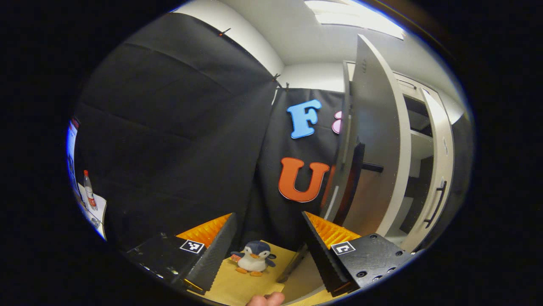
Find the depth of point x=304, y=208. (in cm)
85.3 cm.
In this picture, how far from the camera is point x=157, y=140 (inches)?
16.3 in.
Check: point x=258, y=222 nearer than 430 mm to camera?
No.
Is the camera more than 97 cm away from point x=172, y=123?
No.
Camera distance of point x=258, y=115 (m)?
0.916 m.
